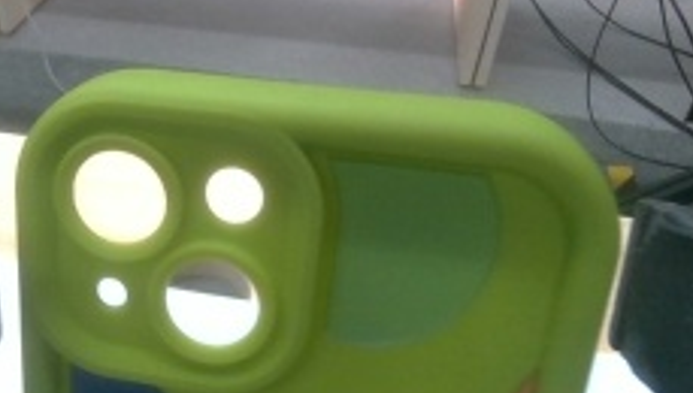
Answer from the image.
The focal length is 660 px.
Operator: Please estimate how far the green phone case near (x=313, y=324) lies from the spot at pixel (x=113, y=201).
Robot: 23.2 cm
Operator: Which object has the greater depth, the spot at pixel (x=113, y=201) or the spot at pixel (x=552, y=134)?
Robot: The spot at pixel (x=113, y=201)
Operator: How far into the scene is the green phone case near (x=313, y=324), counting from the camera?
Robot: 8.9 cm
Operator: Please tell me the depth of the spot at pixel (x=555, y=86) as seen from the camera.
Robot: 160.4 cm
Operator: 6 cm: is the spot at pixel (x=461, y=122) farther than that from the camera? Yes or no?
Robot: Yes
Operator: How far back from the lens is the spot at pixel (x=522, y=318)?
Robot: 9.0 cm
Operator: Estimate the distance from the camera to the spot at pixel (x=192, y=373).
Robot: 9.0 cm
